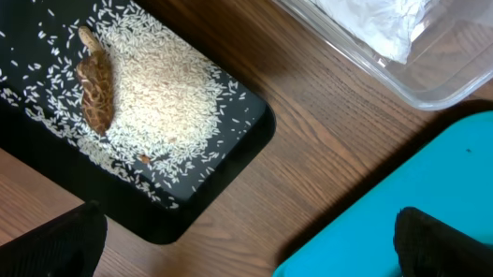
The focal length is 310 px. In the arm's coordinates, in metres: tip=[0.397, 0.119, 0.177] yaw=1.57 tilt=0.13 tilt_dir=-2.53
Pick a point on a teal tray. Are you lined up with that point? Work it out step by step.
Teal tray: at (473, 180)
Where the gripper would land: (267, 79)
Gap right in the image ≈ 0.194 m
Gap up in the image ≈ -0.088 m
Image right, in the arm's axes = (cos(yaw), sin(yaw)) = (cos(1.57), sin(1.57)) = (0.001, 1.000)
Image up, in the arm's axes = (-sin(yaw), cos(yaw)) = (-1.000, 0.001)
Move = gap right × image right + gap up × image up = 0.194 × (0.001, 1.000) + (-0.088) × (-1.000, 0.001) = (0.088, 0.194) m
New position = tip + move = (0.397, 0.119) + (0.088, 0.194) = (0.485, 0.313) m
Distance to move = √(0.088² + 0.194²) = 0.213 m
Lined up (within 0.02 m)? 0.213 ≥ 0.02, so no
